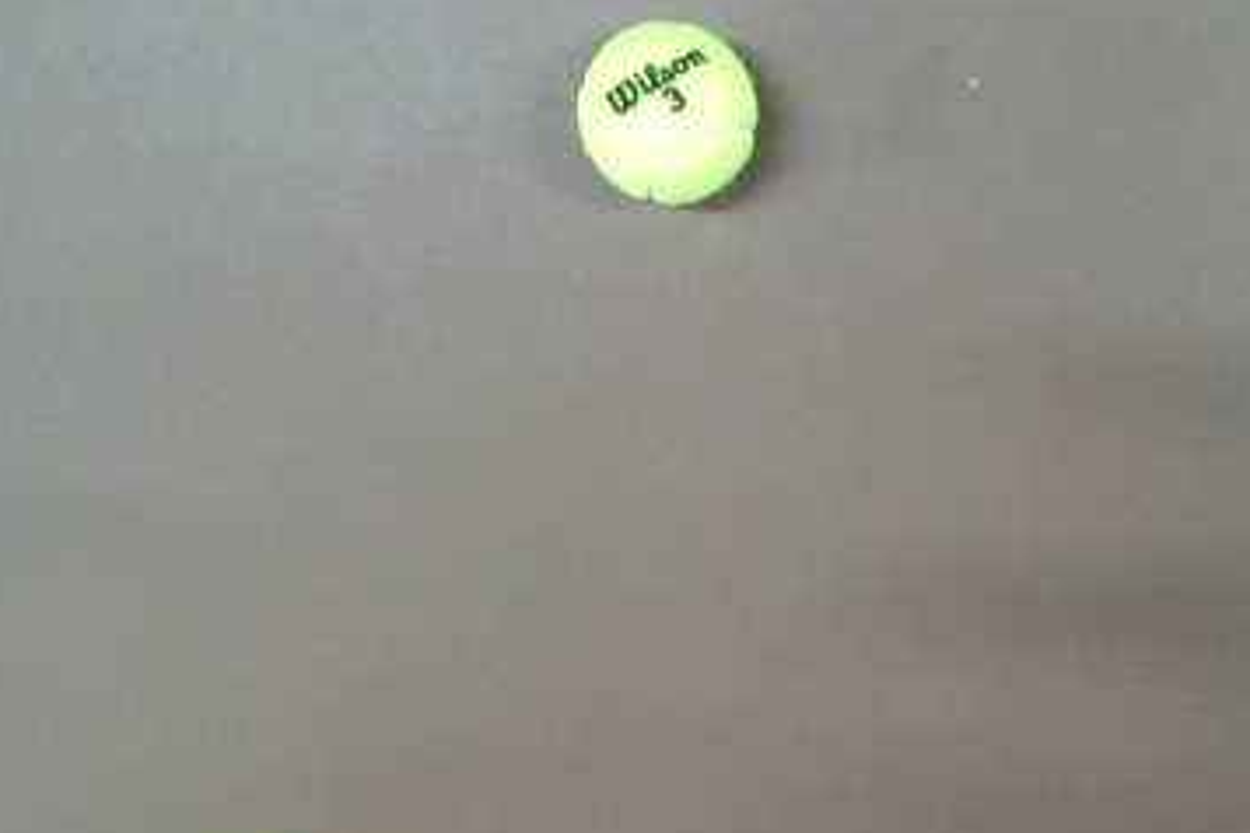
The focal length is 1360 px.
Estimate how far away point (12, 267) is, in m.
0.585
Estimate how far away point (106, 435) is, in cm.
60.1
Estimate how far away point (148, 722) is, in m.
0.632
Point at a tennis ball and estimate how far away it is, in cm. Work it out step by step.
Position in the image: (663, 110)
Edges: (668, 22), (668, 204)
Apparent span = 204 - 22 = 182 px
Physical span ≈ 6.7 cm
Depth = focal length * physical span / apparent span = 1360 * 6.7 / 182 = 50.1 cm
